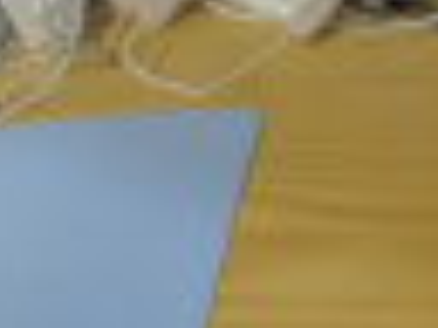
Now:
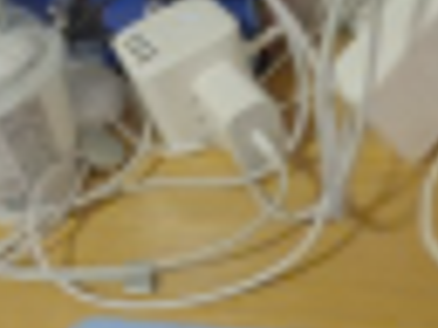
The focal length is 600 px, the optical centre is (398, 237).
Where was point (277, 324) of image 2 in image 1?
[40, 120]
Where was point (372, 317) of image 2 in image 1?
[90, 109]
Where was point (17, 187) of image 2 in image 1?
out of view
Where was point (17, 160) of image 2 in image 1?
out of view
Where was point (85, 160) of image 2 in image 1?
out of view
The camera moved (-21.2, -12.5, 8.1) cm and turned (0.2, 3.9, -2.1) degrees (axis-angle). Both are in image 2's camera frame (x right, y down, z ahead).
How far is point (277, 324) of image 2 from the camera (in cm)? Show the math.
Match in image 1: (40, 120)
Lens distortion: too large to triangulate
Estimated depth ≈ 25.2 cm
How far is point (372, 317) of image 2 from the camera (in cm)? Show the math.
Match in image 1: (90, 109)
Lens distortion: too large to triangulate
Estimated depth ≈ 25.6 cm
